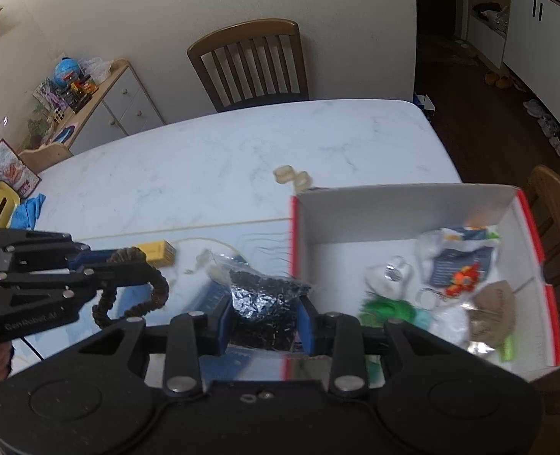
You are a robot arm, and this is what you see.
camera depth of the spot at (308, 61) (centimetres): 110.0
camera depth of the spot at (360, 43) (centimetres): 100.5
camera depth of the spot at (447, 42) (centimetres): 193.5
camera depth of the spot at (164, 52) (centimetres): 101.3
